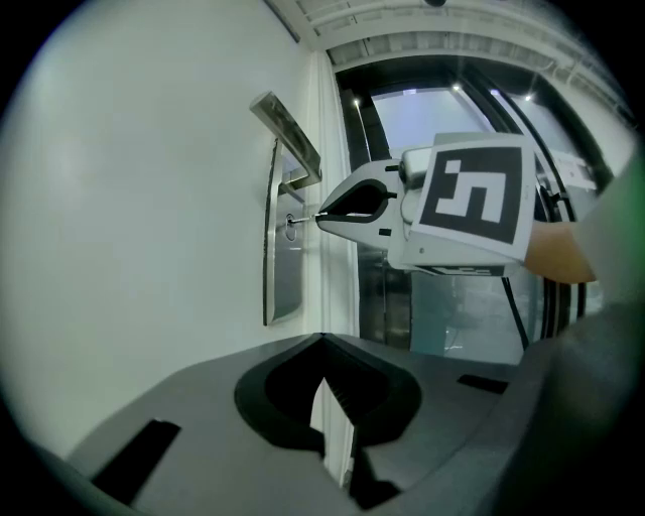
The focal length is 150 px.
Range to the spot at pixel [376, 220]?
It's about 13.6 centimeters away.

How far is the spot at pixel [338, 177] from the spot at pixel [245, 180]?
Approximately 22.7 centimeters.

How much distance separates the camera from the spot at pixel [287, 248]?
About 20.0 centimeters.

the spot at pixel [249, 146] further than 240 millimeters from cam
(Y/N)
N

